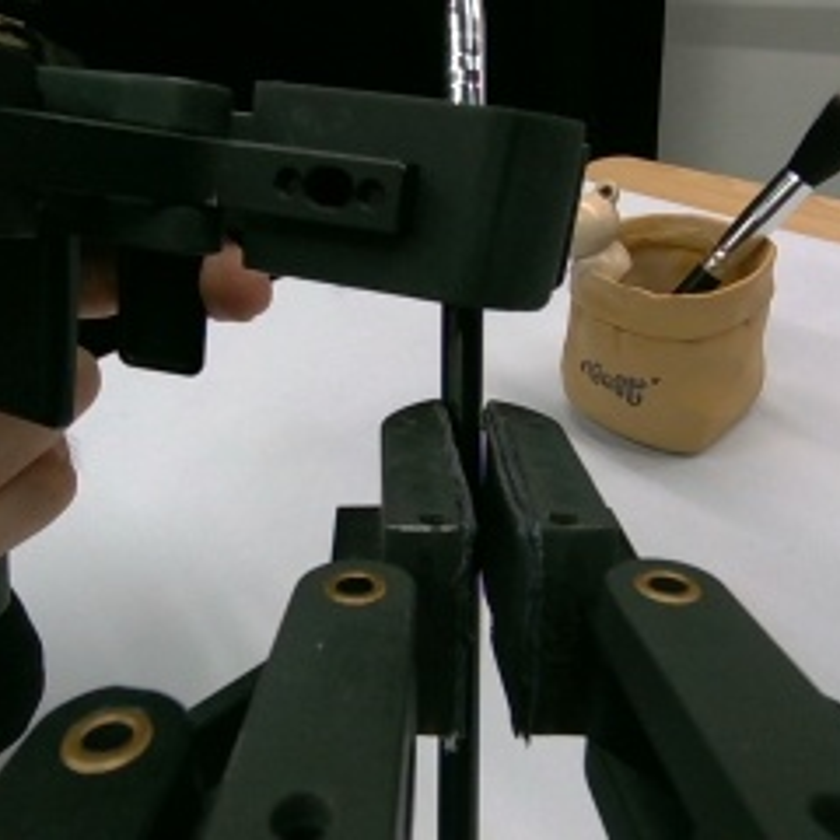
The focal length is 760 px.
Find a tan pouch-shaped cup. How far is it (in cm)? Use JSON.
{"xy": [663, 351], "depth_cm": 29.2}
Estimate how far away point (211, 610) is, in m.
0.299
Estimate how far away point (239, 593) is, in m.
0.304
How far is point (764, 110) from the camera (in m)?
1.435
